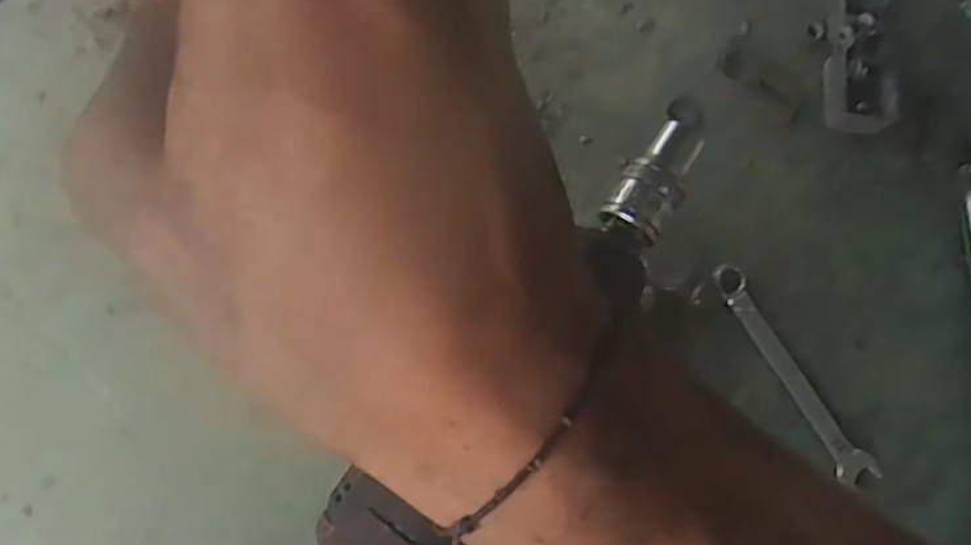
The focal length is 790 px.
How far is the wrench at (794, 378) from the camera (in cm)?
49.3
